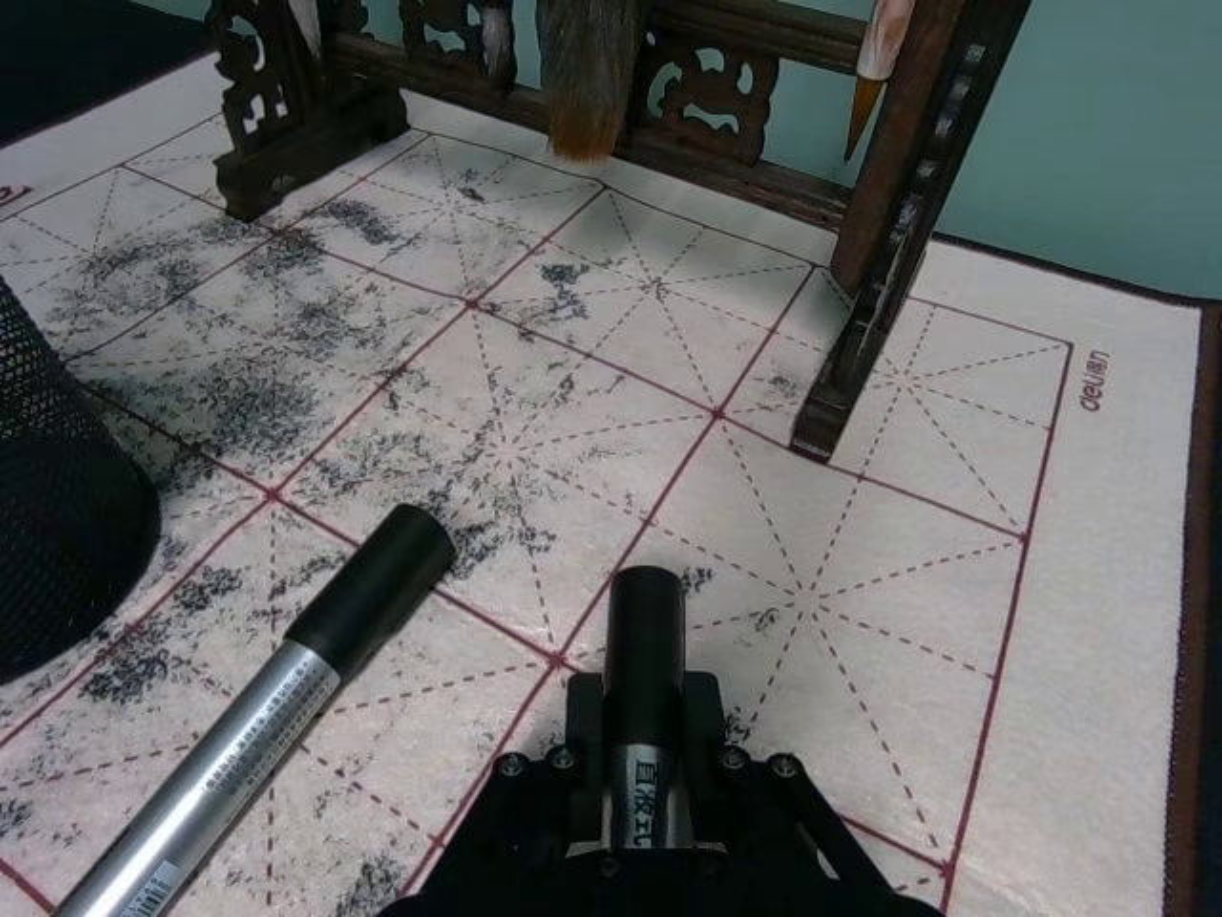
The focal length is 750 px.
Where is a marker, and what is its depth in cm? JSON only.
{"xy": [401, 562], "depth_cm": 19.2}
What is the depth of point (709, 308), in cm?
28.4
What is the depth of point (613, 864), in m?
0.11
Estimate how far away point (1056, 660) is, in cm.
19.4
